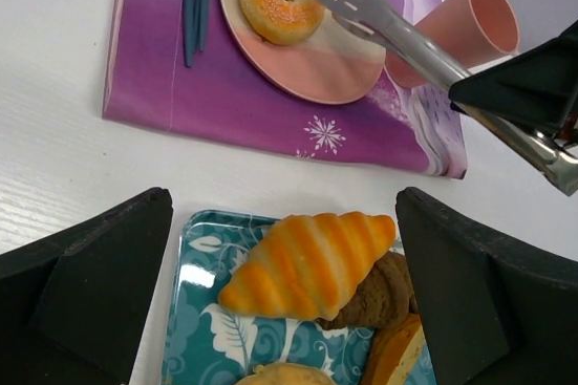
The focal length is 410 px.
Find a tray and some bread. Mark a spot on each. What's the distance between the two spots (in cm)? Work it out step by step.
Tray: at (214, 348), depth: about 29.4 cm
Bread: at (302, 273), depth: about 28.7 cm
Gap across the image: about 8.6 cm
Depth gap = 29.4 - 28.7 = 0.7 cm
Distance = sqrt(gap across the image^2 + depth gap^2) = sqrt(8.6^2 + 0.7^2) = 8.6 cm
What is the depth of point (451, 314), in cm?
10.1
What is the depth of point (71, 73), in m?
0.291
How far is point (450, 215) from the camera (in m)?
0.111
